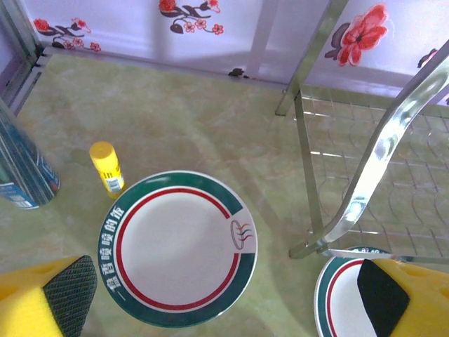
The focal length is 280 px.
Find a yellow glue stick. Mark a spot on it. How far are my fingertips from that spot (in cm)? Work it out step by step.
Where the fingertips would meet: at (227, 254), depth ~ 9.5 cm
Yellow glue stick: at (107, 168), depth ~ 31.8 cm
Forward = object depth - fingertip depth = 31.8 - 9.5 = 22.3 cm
Right of the fingertips ~ -13.6 cm
Down from the fingertips ~ -3.0 cm
Distance = sqrt(forward**2 + right**2 + down**2) = sqrt(22.3**2 + (-13.6)**2 + (-3.0)**2) = 26.3 cm
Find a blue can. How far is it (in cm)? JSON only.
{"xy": [21, 168], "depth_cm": 30.4}
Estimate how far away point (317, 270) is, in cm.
38.3
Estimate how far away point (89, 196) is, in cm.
38.4
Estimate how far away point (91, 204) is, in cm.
37.8
